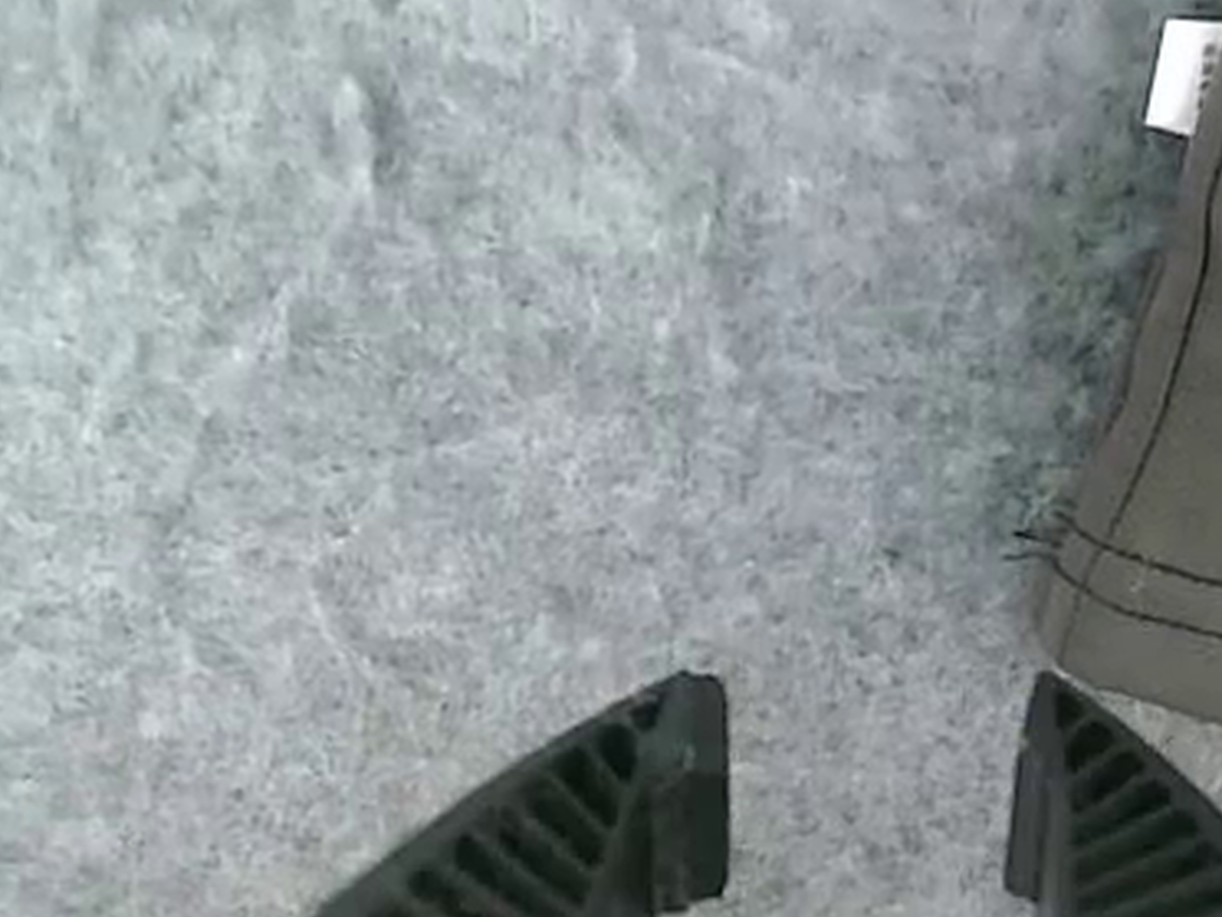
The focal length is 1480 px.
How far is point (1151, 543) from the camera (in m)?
0.18
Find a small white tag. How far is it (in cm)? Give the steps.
Pixel: (1190, 47)
Opposite edges: (1173, 133), (1197, 21)
Span in pixels = sqrt((1197 - 1173)**2 + (133 - 21)**2) = 115 px
Real span ~ 1.4 cm
Depth = focal length * real span / span in pixels = 1480 * 1.4 / 115 = 18.0 cm
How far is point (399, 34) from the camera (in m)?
0.19
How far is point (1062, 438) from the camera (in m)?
0.21
